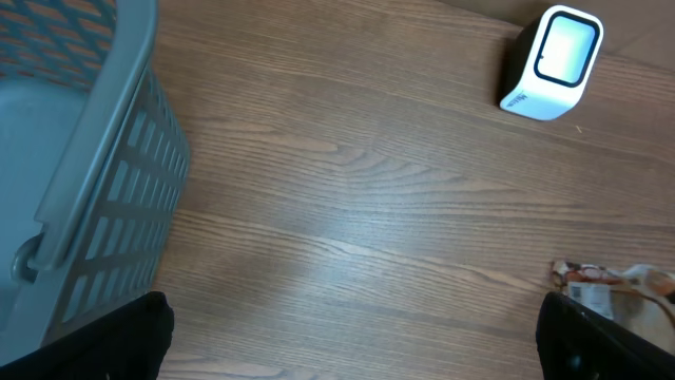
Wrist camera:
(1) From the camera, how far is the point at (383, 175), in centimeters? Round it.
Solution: 46 cm
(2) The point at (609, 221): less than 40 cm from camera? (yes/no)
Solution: No
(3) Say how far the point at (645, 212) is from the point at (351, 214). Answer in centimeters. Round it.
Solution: 45 cm
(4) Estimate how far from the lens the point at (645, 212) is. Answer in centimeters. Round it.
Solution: 51 cm
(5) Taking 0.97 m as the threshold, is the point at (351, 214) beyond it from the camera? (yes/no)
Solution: No
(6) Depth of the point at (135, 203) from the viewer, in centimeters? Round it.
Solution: 26 cm
